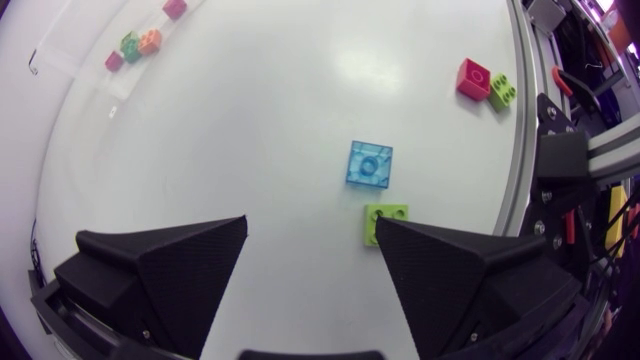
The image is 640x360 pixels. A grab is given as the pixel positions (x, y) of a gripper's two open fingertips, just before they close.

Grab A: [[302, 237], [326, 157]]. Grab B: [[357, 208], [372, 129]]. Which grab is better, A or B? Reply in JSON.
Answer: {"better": "B", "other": "misses"}

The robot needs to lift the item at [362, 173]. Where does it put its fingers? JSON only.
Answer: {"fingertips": [[334, 161], [399, 173]]}

